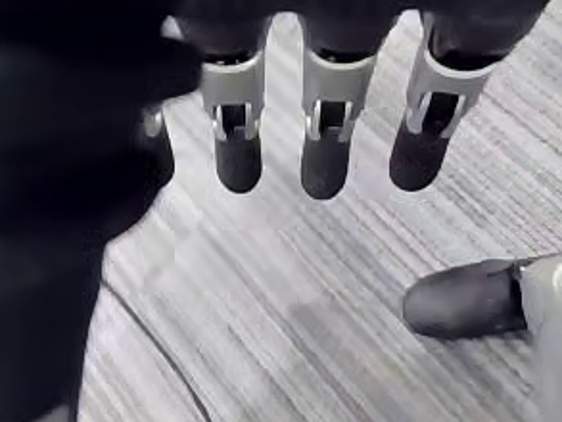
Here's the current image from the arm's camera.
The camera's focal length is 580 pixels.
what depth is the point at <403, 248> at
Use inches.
Estimated at 23.6in.
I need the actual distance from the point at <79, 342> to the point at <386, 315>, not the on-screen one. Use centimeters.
My estimate is 53.6cm.
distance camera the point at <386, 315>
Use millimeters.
Close to 584mm.
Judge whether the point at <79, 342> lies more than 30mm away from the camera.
Yes.
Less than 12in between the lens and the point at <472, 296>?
No.
